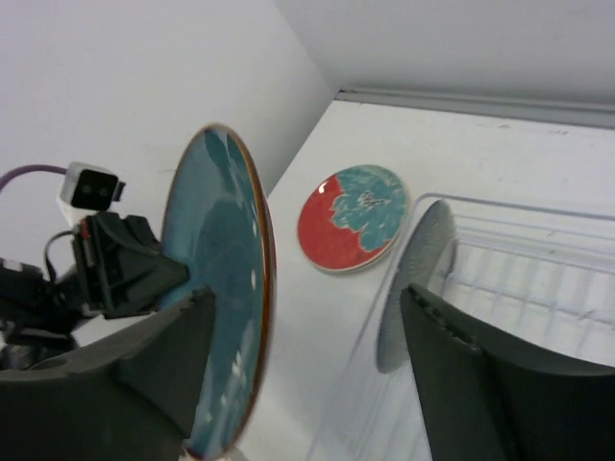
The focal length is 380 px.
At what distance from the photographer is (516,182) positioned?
56.6cm

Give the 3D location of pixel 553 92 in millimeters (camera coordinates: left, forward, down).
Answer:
(-387, 601, -226)

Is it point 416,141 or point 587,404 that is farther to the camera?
point 416,141

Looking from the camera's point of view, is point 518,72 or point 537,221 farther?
point 518,72

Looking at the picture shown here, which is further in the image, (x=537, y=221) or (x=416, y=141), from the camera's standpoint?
(x=416, y=141)

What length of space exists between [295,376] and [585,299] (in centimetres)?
42.1

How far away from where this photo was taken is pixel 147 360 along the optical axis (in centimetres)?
8.7

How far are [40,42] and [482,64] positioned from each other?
0.711 meters

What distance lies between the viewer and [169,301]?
336mm

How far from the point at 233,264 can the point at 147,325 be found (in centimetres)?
15.2

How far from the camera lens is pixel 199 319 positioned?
126 mm

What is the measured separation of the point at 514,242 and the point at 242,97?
0.608 m

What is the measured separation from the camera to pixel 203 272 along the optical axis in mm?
304

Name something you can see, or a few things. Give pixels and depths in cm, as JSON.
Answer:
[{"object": "rack", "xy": [538, 289], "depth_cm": 48.6}, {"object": "red-and-teal plate", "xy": [352, 219], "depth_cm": 67.0}]

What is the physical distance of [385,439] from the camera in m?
0.497

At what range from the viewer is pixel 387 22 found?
0.676 metres

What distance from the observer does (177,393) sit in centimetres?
10.5

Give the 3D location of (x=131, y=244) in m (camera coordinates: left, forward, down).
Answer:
(0.167, 0.347, 0.010)
